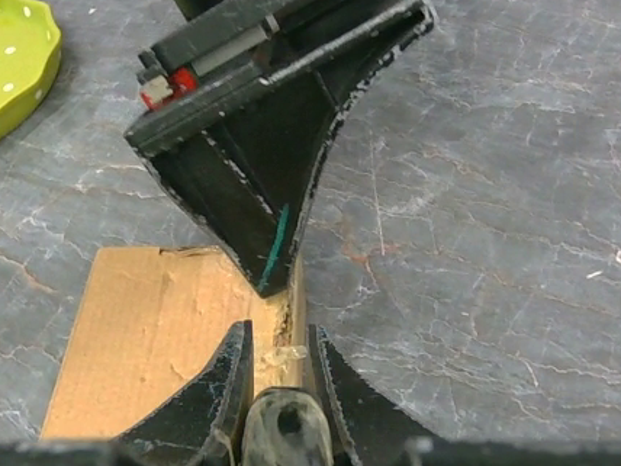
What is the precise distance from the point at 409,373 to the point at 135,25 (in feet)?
1.161

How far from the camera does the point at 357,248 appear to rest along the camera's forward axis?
0.304m

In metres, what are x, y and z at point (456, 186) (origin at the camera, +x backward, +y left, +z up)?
(-0.322, -0.081, 0.026)

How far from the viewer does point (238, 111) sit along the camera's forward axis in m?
0.182

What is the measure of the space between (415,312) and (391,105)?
14.9cm

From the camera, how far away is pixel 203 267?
0.246 meters

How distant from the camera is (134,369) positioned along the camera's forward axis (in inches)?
8.71

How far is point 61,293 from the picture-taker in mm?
307

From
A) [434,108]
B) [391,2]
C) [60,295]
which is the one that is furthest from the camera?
[434,108]

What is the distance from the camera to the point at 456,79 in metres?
0.374

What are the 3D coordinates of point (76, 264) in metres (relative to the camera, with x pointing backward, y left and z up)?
(-0.318, 0.134, -0.018)

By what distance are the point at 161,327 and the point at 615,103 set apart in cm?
29.3

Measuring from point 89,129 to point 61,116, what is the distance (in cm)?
3.0

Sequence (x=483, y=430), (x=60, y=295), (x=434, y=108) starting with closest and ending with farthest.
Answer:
(x=483, y=430) < (x=60, y=295) < (x=434, y=108)

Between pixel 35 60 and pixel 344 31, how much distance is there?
34.6 centimetres

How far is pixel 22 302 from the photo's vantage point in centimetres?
30.6

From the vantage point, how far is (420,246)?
11.84 inches

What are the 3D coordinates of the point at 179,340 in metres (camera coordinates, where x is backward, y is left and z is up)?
(-0.227, 0.053, -0.044)

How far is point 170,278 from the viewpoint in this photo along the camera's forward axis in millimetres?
246

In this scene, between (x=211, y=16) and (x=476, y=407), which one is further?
(x=476, y=407)

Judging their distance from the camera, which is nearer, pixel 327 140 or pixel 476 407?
pixel 327 140

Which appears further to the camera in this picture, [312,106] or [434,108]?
[434,108]
